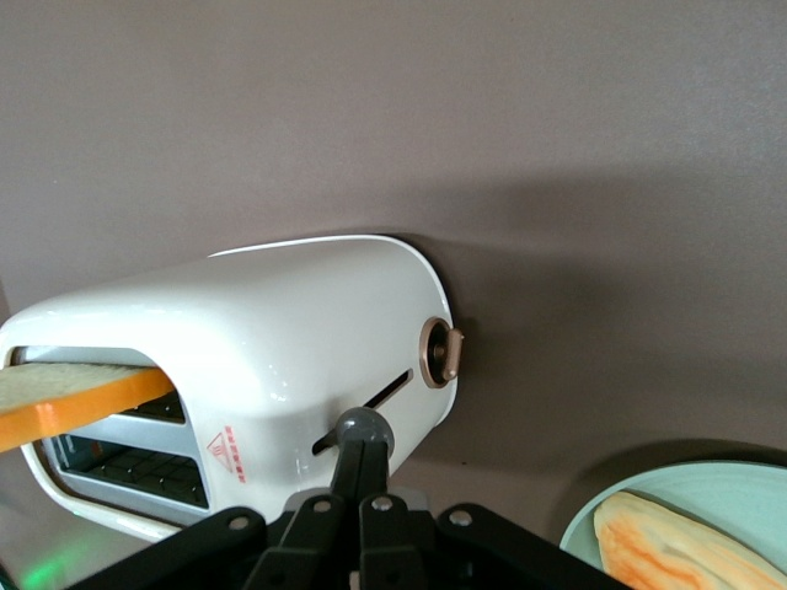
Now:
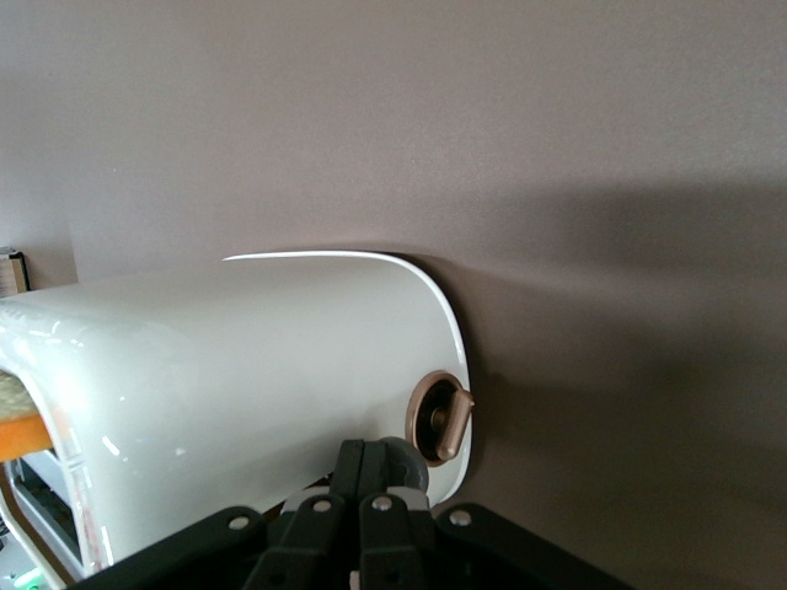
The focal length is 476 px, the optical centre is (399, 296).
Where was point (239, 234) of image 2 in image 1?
[216, 232]
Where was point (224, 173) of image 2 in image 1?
[197, 178]
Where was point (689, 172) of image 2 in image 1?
[595, 158]
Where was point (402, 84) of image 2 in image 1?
[375, 97]
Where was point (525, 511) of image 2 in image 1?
[500, 420]
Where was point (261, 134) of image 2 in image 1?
[236, 141]
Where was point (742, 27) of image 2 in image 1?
[619, 64]
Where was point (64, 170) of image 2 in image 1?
out of view
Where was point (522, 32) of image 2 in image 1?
[471, 60]
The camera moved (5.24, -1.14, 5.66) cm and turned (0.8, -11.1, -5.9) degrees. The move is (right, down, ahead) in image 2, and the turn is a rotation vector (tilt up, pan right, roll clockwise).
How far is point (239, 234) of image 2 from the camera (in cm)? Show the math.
In image 1: (216, 232)
Lens distortion: small
Corrected for the turn = (216, 232) rotated by (-0.8, 11.1, 5.9) degrees = (322, 229)
Disparity in x = 322 - 239 = 83 px
Pixels from centre = 322 - 399 = -77 px
Depth = (focal length * move right - pixels from centre * move ahead) / disparity = (476 * 5.24 - (-77) * 5.66) / 83 = (2494.24 - (-435.82)) / 83 = 2930.06 / 83 = 35.3 cm
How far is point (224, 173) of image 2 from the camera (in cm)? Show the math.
In image 1: (197, 178)
Lens distortion: small
Corrected for the turn = (197, 178) rotated by (-0.8, 11.1, 5.9) degrees = (311, 177)
Disparity in x = 311 - 224 = 87 px
Pixels from centre = 311 - 399 = -88 px
Depth = (focal length * move right - pixels from centre * move ahead) / disparity = (476 * 5.24 - (-88) * 5.66) / 87 = (2494.24 - (-498.08)) / 87 = 2992.32 / 87 = 34.4 cm
